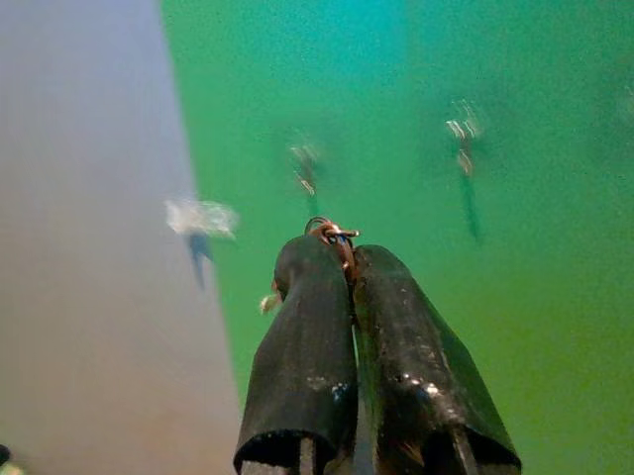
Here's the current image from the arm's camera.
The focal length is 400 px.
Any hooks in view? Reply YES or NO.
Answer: YES
